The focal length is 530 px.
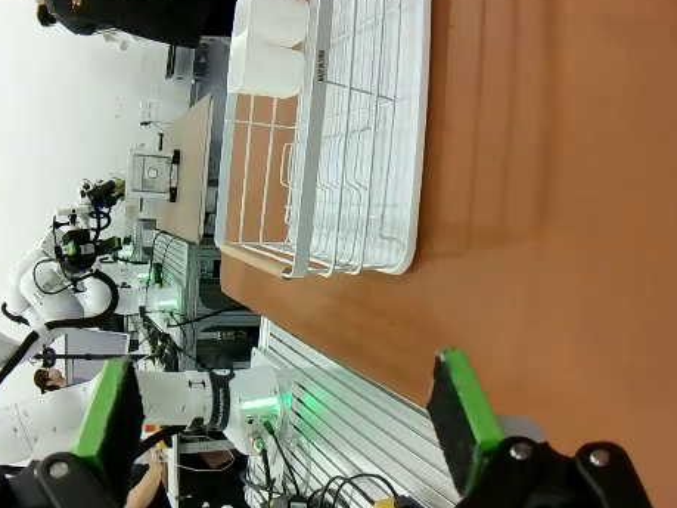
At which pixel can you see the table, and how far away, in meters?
(602, 123), 0.372 meters

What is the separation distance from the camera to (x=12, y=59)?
3.458 meters

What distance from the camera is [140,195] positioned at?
286.2cm

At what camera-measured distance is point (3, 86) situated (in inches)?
136.33

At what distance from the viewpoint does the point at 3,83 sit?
345.4 cm

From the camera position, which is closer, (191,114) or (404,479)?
(404,479)

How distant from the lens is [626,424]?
33.6 cm

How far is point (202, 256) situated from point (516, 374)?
1.918 m

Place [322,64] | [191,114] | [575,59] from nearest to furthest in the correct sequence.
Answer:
[575,59] → [322,64] → [191,114]

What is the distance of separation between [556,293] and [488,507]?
347 millimetres

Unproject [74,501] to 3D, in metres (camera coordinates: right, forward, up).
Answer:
(-0.052, 0.090, -0.050)

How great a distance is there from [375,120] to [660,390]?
456mm

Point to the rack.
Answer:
[329, 110]

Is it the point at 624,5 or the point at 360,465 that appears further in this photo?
the point at 360,465

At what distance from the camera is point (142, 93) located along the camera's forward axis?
4073 millimetres

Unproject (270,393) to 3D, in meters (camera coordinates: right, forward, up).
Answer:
(-0.135, 1.058, -0.285)

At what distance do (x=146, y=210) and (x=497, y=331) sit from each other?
2910mm

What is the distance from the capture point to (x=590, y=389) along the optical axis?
0.370 meters

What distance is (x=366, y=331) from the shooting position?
673mm
